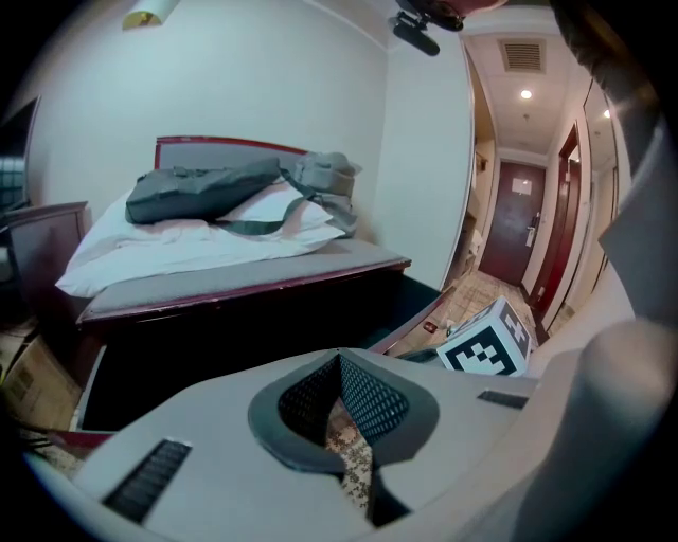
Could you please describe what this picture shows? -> A wide-angle view from a gripper shows a room with white bedding and dark bags on a grey padded surface, a patterned black-and-white block, and a hallway leading to a closed door.
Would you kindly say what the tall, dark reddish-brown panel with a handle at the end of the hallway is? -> It is a door.
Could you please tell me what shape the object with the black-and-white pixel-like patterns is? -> It is shaped like a cube.
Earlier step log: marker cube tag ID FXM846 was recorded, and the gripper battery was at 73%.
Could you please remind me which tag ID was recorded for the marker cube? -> Tag ID FXM846.
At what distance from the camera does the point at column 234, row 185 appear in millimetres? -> ~357 millimetres
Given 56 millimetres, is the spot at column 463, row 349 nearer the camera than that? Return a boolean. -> false
